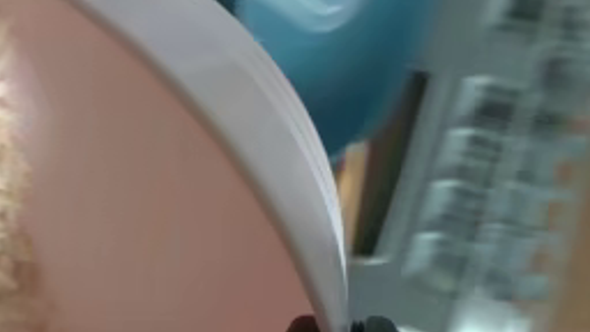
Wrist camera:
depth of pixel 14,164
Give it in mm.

Approximately 144 mm

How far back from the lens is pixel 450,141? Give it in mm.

Approximately 545 mm

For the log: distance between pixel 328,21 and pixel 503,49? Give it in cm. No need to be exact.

Approximately 17 cm

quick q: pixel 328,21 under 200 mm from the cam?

No

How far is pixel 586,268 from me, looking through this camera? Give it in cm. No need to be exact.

Approximately 109 cm

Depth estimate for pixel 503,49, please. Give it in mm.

Approximately 535 mm

